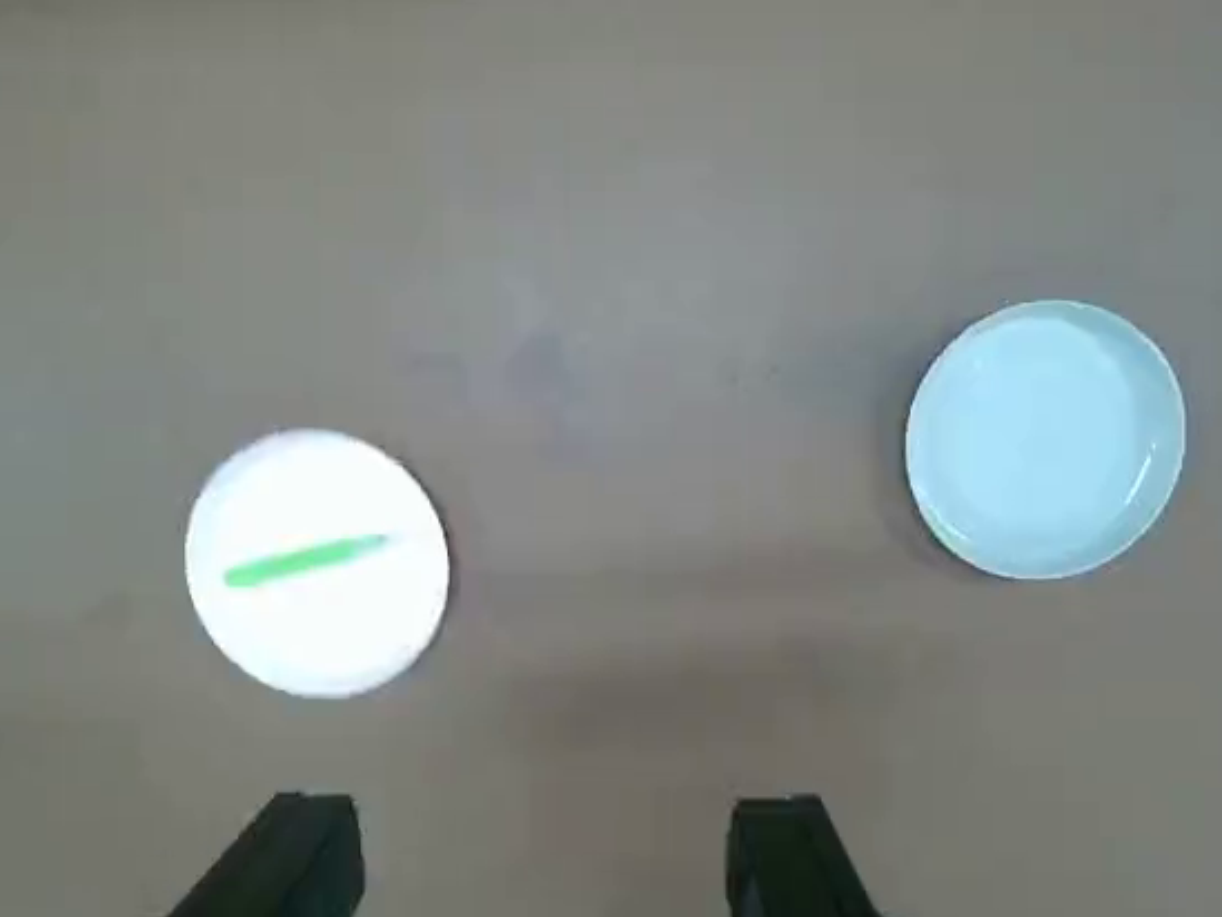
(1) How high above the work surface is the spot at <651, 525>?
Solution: 0.000 metres
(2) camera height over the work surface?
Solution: 0.597 metres
